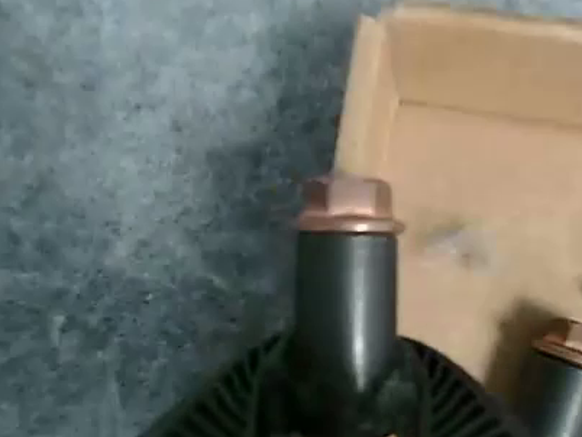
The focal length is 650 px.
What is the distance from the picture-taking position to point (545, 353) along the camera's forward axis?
143 mm

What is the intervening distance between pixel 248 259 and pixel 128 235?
3.1cm

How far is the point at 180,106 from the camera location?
0.181m

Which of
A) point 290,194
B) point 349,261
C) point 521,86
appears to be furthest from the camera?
point 290,194

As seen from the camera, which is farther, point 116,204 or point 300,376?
point 116,204

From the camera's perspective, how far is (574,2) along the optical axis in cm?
17.9

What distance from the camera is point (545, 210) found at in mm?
163

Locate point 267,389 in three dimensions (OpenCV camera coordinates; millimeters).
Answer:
(-4, 28, 107)

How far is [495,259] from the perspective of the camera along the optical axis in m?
0.161

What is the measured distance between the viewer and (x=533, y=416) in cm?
13.9

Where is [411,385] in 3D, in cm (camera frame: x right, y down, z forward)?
(2.0, 2.8, 10.8)

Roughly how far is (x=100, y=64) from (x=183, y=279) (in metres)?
0.064

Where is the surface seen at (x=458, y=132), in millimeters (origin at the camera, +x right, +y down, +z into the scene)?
(44, -23, 169)

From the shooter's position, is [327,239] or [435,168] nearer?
[327,239]

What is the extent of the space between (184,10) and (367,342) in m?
0.121

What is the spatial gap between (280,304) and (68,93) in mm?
80

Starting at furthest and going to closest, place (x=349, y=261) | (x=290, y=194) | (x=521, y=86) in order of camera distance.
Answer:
(x=290, y=194)
(x=521, y=86)
(x=349, y=261)

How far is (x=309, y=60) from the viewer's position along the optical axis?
7.14 inches

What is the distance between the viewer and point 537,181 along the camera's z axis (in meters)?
0.164

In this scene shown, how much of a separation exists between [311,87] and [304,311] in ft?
0.289

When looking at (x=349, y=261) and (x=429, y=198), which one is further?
(x=429, y=198)

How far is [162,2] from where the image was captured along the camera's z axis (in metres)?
0.188

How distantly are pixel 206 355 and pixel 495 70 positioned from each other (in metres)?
0.098
